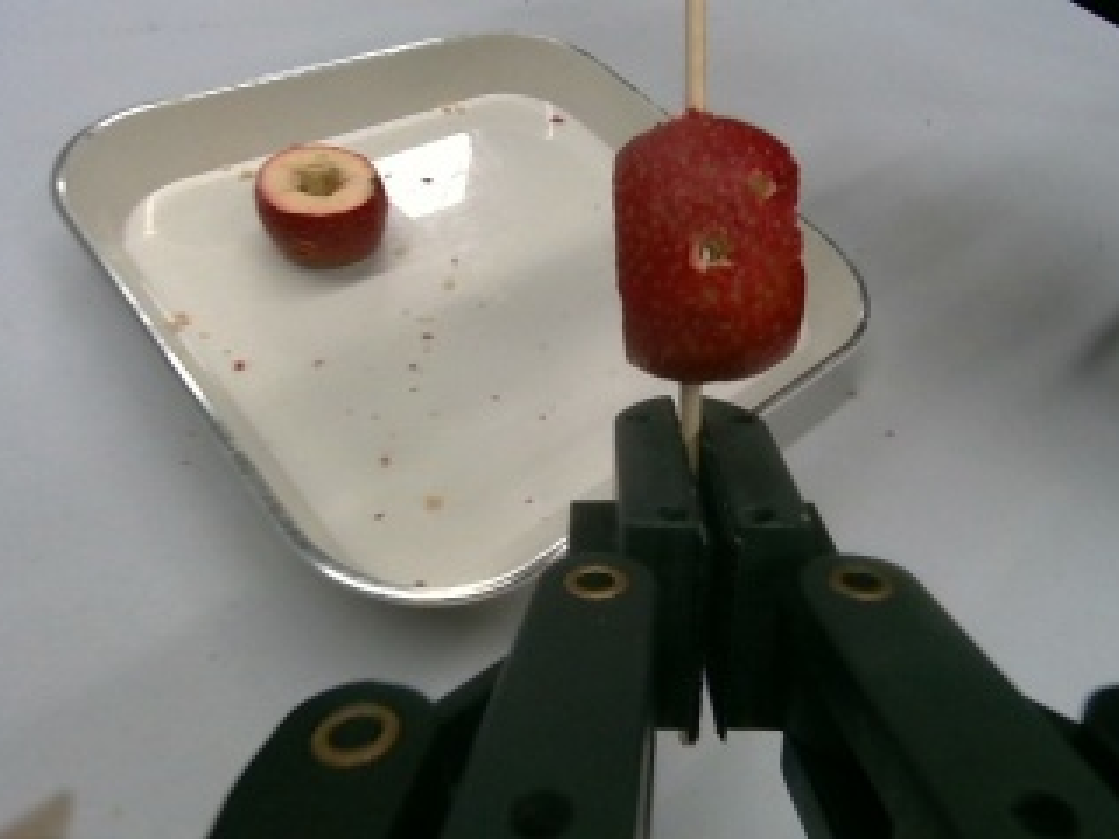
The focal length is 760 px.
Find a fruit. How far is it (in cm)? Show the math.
Location: (319, 183)
Opposite edges: (257, 206), (386, 206)
Size in pixels = 386 - 257 = 129 px
Physical size: about 2.8 cm
Distance = focal length * physical size / size in pixels = 760 * 2.8 / 129 = 16.5 cm
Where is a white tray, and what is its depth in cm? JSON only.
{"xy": [410, 382], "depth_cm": 16.6}
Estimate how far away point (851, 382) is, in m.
0.197
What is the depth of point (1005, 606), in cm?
16.4
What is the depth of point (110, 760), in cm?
11.5
